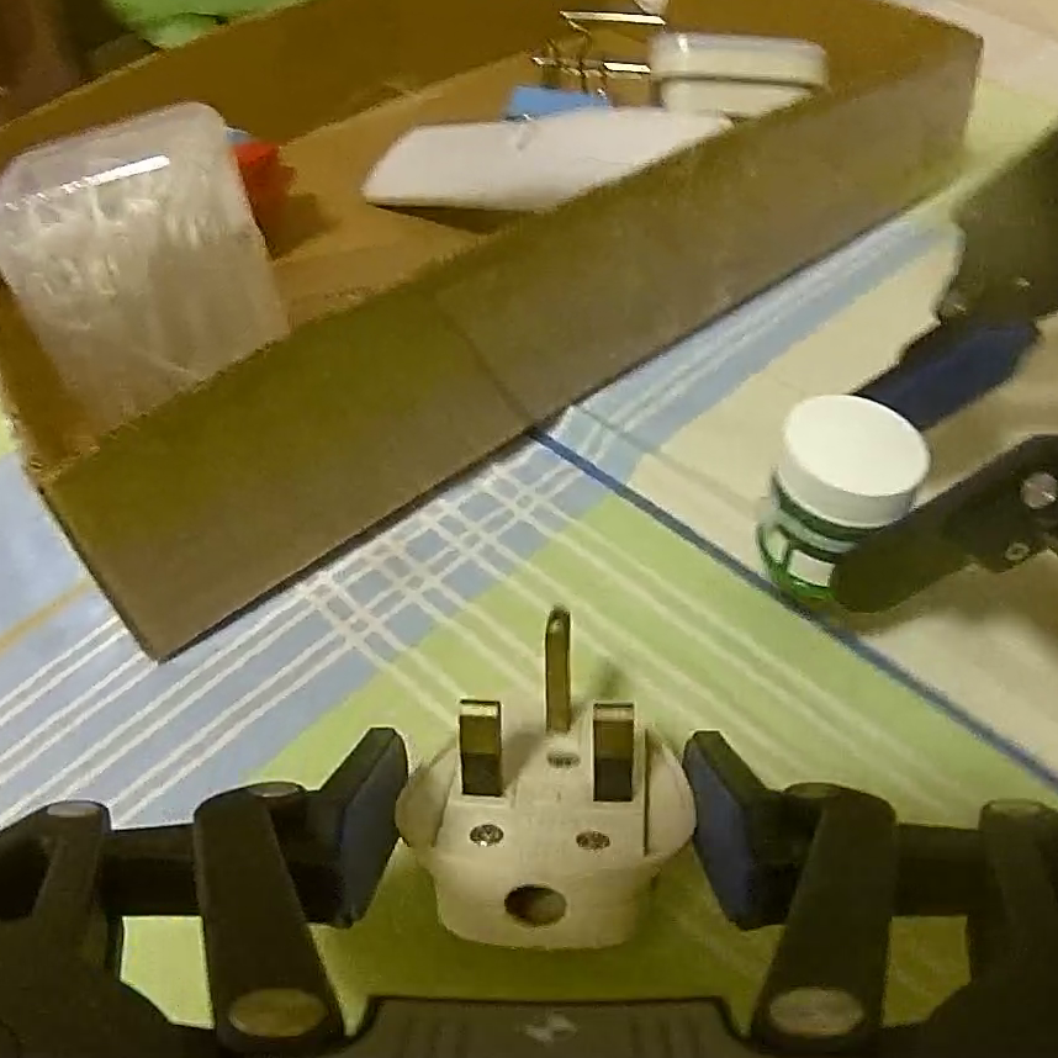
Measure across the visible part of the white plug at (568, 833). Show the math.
Real size ≈ 3.9 cm
Edges: (460, 725), (642, 907)
Apparent size = √((642 − 460)² + (907 − 725)²) = 257 px
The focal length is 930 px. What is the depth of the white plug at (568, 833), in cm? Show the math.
Depth = focal length × real size / apparent size = 930 × 3.9 / 257 = 14.1 cm
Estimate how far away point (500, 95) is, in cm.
37.2
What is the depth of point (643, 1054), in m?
0.056
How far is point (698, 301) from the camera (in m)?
0.254
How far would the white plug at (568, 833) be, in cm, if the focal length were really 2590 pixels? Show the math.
Depth = focal length × real size / apparent size = 2590 × 3.9 / 257 = 39.3 cm
